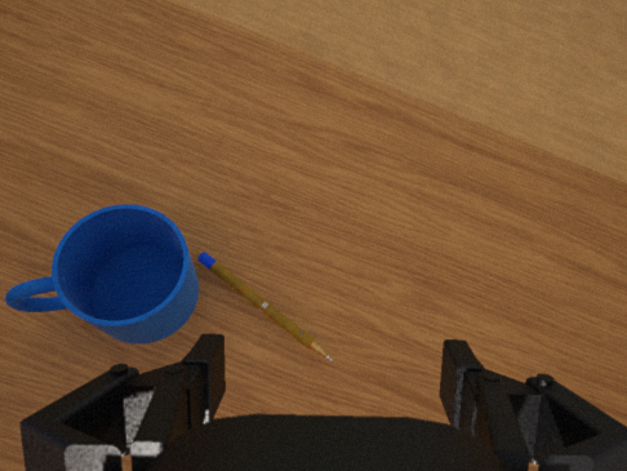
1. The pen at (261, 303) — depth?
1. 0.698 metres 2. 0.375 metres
2. 0.375 metres
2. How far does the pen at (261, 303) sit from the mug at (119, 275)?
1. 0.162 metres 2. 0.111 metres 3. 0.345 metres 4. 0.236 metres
2. 0.111 metres
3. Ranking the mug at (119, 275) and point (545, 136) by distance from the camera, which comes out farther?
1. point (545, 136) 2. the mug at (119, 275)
1. point (545, 136)
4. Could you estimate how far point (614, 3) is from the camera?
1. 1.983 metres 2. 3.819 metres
1. 1.983 metres
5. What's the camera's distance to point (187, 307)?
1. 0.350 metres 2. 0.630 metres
1. 0.350 metres
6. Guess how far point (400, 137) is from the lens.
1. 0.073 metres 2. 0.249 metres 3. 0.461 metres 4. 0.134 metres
3. 0.461 metres
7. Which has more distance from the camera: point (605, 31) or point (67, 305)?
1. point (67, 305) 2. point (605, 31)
2. point (605, 31)
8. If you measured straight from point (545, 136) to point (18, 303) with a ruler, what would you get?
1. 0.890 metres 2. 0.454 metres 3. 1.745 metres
3. 1.745 metres
